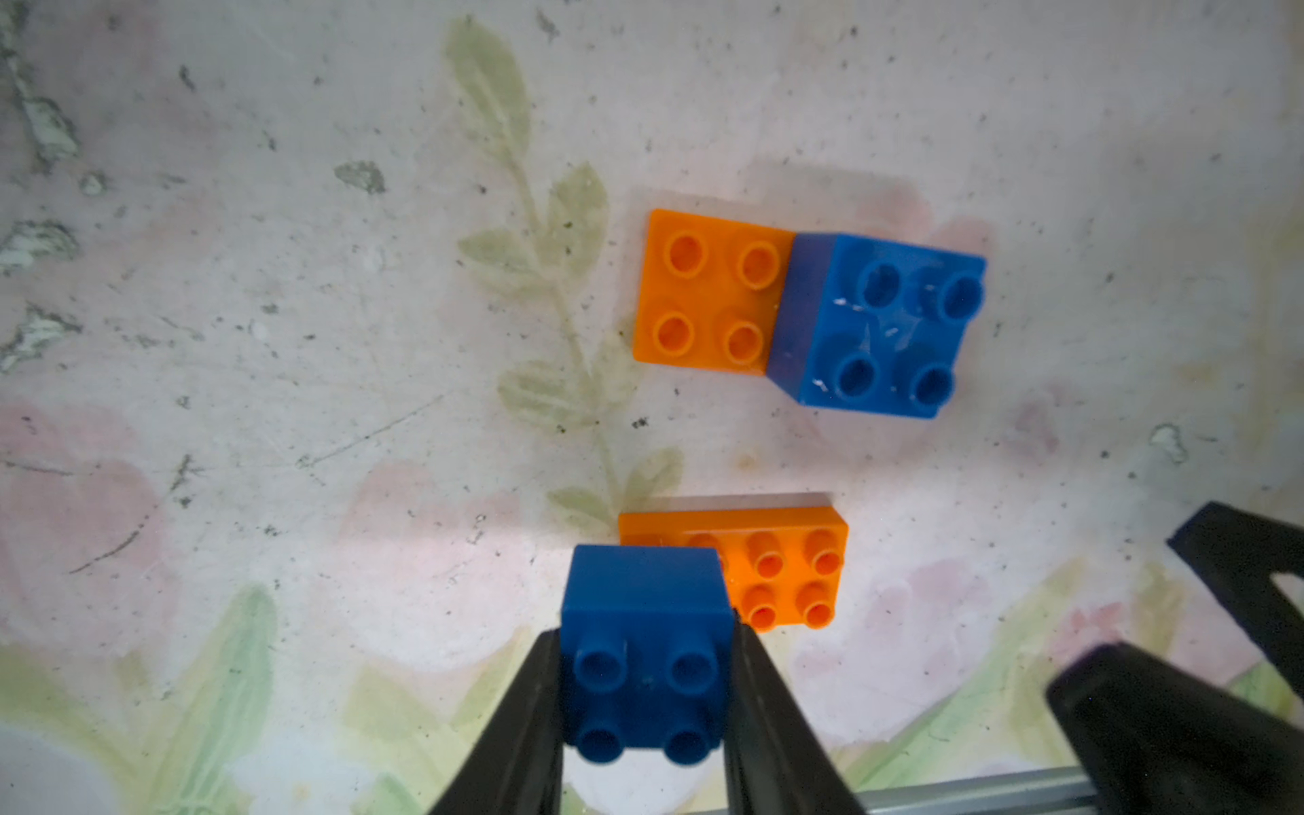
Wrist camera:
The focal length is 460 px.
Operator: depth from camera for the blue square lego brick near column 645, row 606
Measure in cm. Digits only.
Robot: 8.3
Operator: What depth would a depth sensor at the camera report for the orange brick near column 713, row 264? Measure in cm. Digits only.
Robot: 10.1
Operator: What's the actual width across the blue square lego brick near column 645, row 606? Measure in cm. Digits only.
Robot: 3.0
